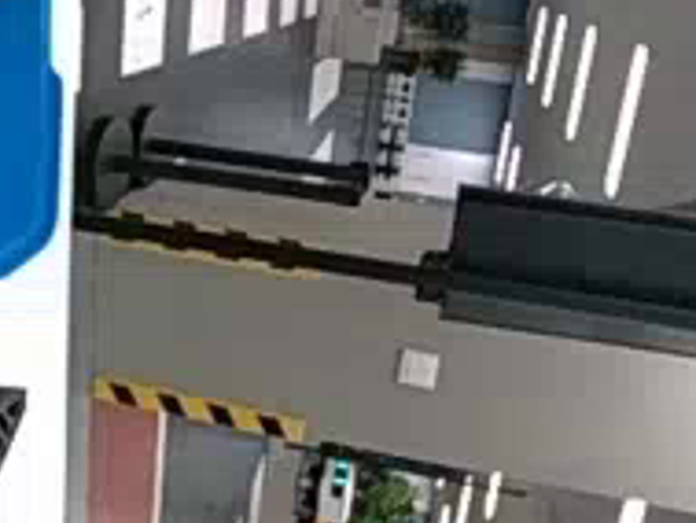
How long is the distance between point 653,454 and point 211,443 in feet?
9.926

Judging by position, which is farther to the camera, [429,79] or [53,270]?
[429,79]

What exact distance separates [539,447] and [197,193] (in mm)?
1533

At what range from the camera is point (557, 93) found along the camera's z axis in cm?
967.7

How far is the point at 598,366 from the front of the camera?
8.752ft

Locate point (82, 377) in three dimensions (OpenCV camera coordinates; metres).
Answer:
(-0.944, 0.411, 2.835)

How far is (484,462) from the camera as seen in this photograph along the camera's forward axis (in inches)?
111.67

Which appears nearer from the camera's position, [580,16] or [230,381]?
[230,381]

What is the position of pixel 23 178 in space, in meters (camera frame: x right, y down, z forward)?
(-0.220, -0.056, 0.526)

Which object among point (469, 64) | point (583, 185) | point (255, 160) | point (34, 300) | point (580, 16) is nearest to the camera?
point (34, 300)

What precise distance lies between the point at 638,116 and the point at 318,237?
14.094ft

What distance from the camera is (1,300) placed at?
2.120 feet

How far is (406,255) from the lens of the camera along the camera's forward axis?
2786 millimetres

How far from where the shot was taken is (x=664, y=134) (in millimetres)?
5559

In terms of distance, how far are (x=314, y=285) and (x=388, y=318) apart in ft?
0.884

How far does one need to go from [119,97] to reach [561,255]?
165.8 centimetres

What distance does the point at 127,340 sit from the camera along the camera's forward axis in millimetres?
2864

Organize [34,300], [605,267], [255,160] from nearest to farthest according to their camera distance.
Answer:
[34,300] → [605,267] → [255,160]

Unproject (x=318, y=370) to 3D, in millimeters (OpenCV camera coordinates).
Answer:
(-105, 371, 2803)

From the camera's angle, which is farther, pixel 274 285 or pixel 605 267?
pixel 274 285

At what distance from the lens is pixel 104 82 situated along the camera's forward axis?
8.478 ft

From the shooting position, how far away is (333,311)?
8.941ft

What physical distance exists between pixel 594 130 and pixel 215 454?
15.101ft
